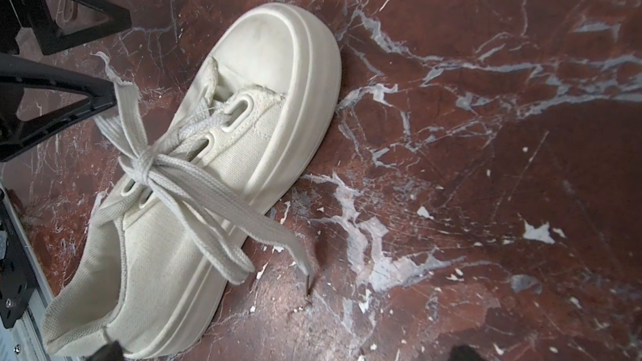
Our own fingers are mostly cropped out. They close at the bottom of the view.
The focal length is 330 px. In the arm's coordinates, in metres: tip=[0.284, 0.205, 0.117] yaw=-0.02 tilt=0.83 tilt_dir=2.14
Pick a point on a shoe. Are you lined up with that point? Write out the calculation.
Shoe: pixel (200, 185)
Where the gripper would land if it went straight down: (377, 301)
Error right in the image ≈ -0.077 m
Error up in the image ≈ 0.060 m
Image right, in the arm's axes = (cos(yaw), sin(yaw)) = (cos(-0.02), sin(-0.02)) = (1.000, -0.020)
Image up, in the arm's axes = (-sin(yaw), cos(yaw)) = (0.020, 1.000)
Move = error right · image right + error up · image up = -0.077 · (1.000, -0.020) + 0.060 · (0.020, 1.000) = (-0.076, 0.062) m
New position = tip + move = (0.284, 0.205) + (-0.076, 0.062) = (0.208, 0.267) m
Length of the move = √((-0.076)² + 0.062²) = 0.098 m
Lined up (within 0.02 m)? 0.098 ≥ 0.02, so no
